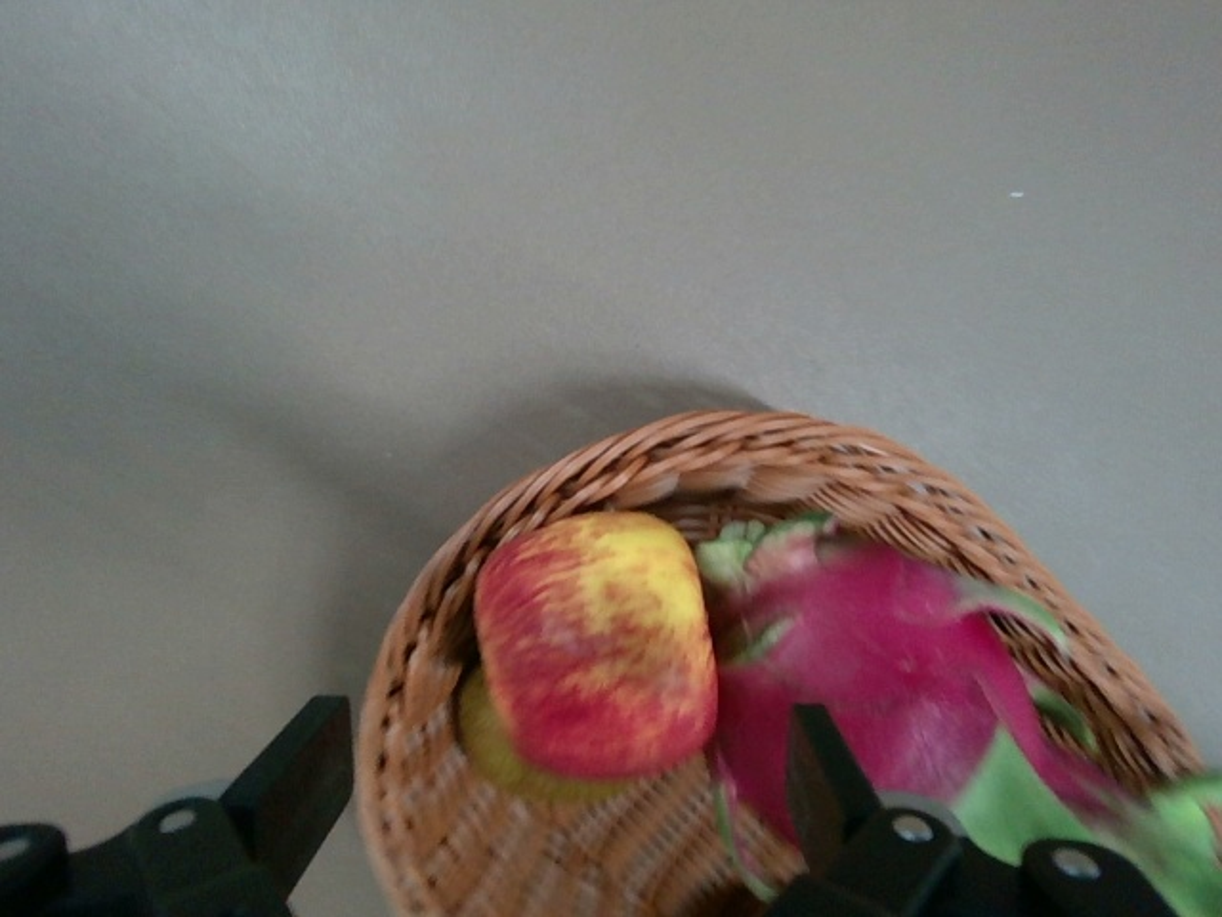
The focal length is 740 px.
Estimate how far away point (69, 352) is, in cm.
26.0
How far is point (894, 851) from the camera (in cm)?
10.1
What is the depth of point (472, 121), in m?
0.260
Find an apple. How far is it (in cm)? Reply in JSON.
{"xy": [596, 640], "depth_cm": 17.2}
